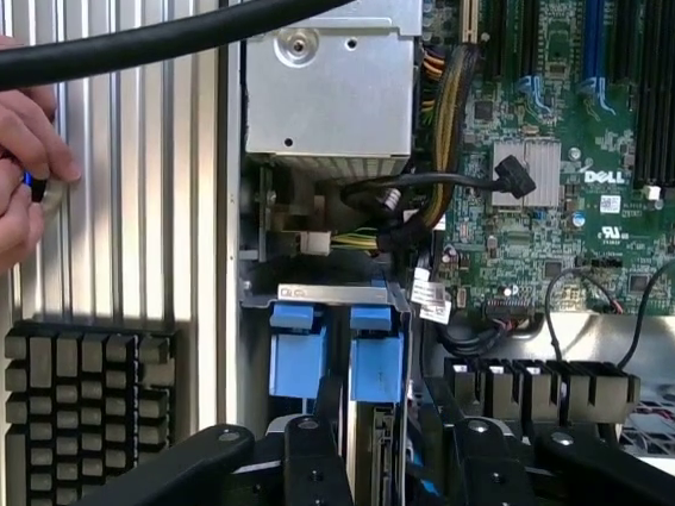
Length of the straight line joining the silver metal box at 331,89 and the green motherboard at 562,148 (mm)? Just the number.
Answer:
209
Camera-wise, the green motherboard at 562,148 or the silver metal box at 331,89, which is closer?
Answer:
silver metal box
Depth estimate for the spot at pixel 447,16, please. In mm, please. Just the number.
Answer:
310
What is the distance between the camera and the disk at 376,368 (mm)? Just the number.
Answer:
190
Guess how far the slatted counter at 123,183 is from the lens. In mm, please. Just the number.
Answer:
359
